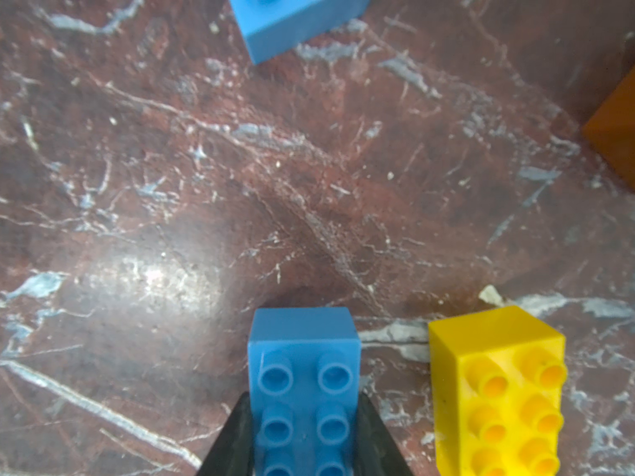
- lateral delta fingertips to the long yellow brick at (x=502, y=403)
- 0.060 meters right.
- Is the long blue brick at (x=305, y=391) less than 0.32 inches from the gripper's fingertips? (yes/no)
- No.
